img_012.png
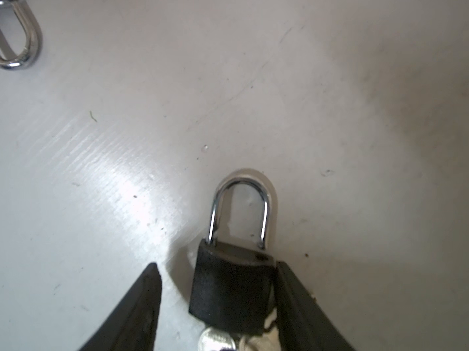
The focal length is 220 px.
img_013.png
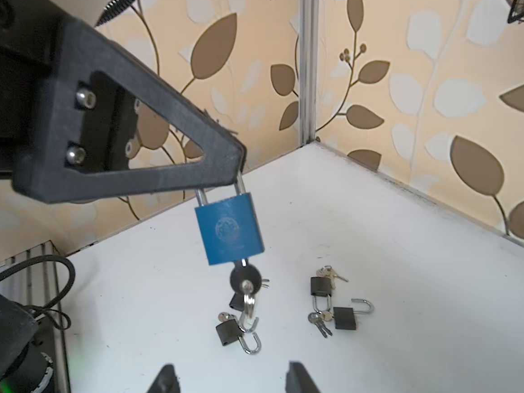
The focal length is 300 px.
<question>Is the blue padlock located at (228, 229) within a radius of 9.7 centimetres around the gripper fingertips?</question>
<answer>Yes</answer>
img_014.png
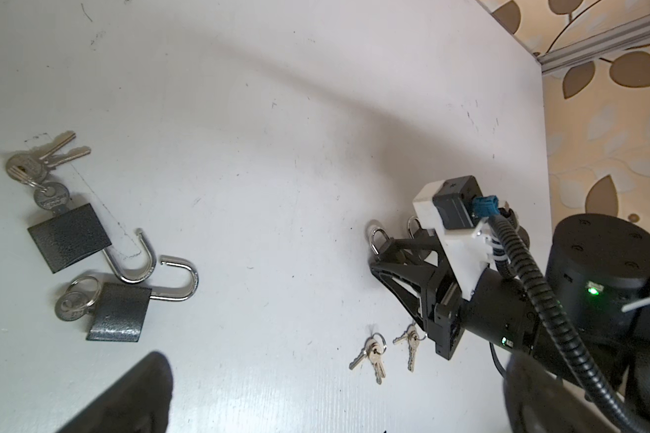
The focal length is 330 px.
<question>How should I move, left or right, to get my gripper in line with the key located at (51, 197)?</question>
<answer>Left</answer>
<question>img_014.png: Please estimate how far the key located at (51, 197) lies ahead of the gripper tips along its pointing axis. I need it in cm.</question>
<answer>Around 11.5 centimetres</answer>
